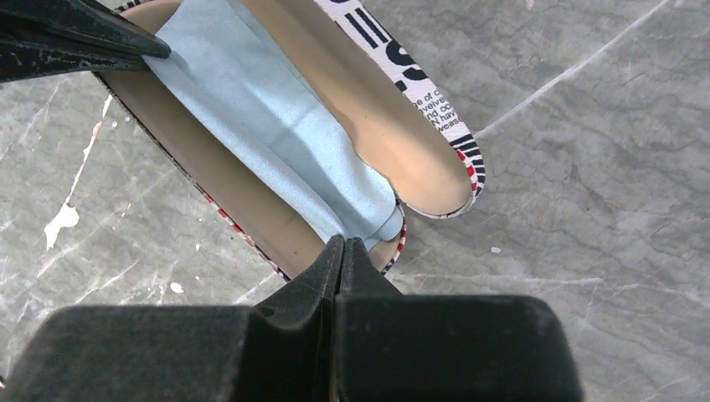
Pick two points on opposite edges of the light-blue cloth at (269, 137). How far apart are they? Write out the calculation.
Physical size: about 4.4 cm
Endpoints: (243, 162), (315, 94)
Apparent size = sqrt((315 - 243)^2 + (162 - 94)^2) = 99 px
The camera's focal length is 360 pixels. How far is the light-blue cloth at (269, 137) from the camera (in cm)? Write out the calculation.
Distance = focal length * physical size / apparent size = 360 * 4.4 / 99 = 16.0 cm
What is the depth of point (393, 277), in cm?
17.9
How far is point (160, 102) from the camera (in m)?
0.15
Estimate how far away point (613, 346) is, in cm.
16.3
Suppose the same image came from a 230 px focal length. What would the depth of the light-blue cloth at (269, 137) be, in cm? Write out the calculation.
Distance = focal length * physical size / apparent size = 230 * 4.4 / 99 = 10.2 cm
